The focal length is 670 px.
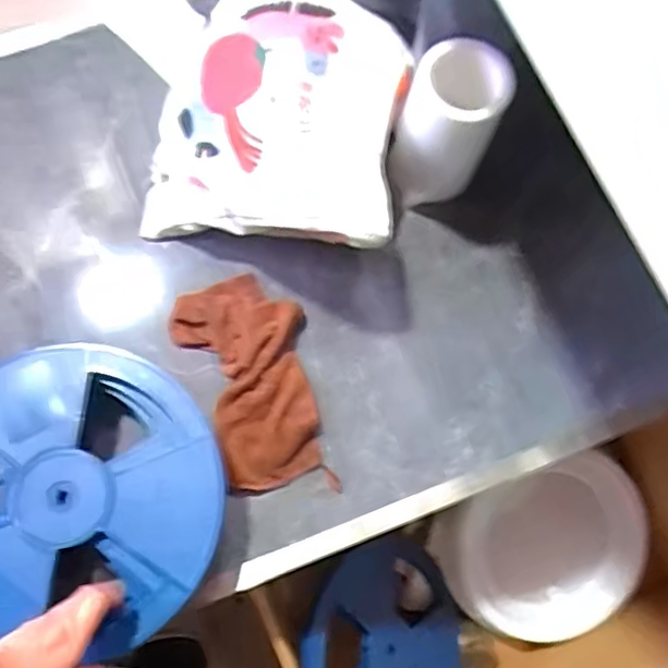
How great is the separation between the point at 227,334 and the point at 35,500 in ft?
0.91

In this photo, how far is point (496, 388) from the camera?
32.02 inches

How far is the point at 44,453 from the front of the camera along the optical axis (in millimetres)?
687

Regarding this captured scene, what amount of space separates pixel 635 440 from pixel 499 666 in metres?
0.42

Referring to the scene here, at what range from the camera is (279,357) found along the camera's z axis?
0.78m

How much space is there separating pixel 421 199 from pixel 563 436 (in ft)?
1.10

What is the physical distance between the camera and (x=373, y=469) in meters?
0.77

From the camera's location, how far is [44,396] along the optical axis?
69.9 cm

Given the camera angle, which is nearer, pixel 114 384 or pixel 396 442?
pixel 114 384

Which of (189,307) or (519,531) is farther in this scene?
(519,531)

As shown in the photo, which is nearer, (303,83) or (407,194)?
(303,83)

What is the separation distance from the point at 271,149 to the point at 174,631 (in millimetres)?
754

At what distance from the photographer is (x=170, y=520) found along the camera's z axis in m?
0.66

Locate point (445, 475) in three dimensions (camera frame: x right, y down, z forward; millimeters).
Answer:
(128, 164, 776)

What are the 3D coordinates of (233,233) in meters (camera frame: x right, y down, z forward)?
(-0.121, -0.121, 0.801)

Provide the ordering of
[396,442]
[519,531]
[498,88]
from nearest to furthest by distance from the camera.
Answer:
[498,88], [396,442], [519,531]

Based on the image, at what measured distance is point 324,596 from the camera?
3.227 feet

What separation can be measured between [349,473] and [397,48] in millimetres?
492

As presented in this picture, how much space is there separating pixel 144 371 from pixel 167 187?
0.24 m

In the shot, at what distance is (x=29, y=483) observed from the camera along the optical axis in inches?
26.67

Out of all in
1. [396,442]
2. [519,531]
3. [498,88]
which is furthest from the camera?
[519,531]

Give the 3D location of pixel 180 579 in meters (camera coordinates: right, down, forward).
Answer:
(-0.154, 0.245, 0.651)

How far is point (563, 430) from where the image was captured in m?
0.80
